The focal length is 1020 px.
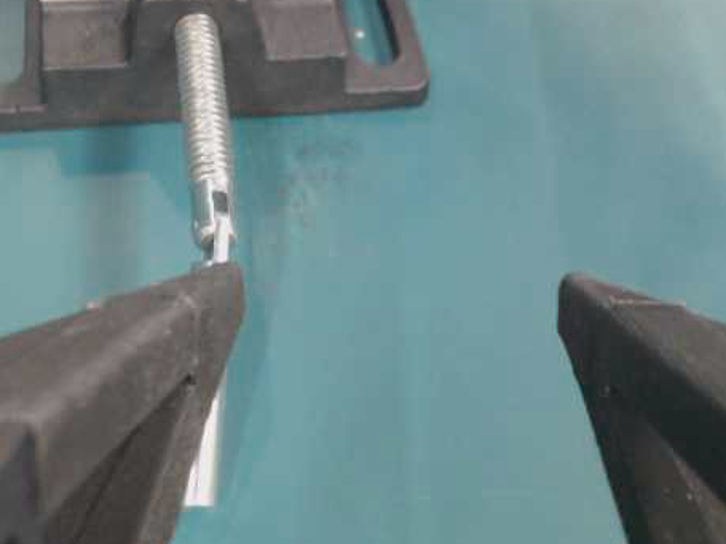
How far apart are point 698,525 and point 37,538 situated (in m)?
0.080

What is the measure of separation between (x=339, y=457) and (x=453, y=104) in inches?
5.96

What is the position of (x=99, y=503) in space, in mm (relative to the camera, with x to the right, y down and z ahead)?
(-33, 29, 131)

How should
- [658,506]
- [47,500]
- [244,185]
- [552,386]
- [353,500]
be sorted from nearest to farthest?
[47,500] → [658,506] → [353,500] → [552,386] → [244,185]

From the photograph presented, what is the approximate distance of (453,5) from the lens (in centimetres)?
41.5

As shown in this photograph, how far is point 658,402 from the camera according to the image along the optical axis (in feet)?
0.403

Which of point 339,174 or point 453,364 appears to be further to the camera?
point 339,174

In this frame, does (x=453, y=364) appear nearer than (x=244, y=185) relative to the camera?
Yes

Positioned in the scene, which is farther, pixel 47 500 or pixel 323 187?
pixel 323 187

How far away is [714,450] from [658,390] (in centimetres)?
1.6

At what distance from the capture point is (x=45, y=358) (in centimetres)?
10.9

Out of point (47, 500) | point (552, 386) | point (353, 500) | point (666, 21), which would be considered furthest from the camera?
point (666, 21)

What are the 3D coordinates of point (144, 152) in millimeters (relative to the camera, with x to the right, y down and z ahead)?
(-75, -41, 351)

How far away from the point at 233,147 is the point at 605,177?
0.135m

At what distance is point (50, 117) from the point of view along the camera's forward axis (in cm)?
34.7

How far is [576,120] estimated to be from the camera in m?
0.383

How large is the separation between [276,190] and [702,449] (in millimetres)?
251

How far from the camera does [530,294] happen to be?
33.3 cm

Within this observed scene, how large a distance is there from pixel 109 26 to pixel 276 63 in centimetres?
5.8

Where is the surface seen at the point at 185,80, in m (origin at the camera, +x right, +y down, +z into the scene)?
(-0.055, -0.059, 0.314)

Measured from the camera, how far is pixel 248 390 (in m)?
0.303

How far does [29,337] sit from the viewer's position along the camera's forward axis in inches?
4.59

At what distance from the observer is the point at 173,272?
32.3 cm
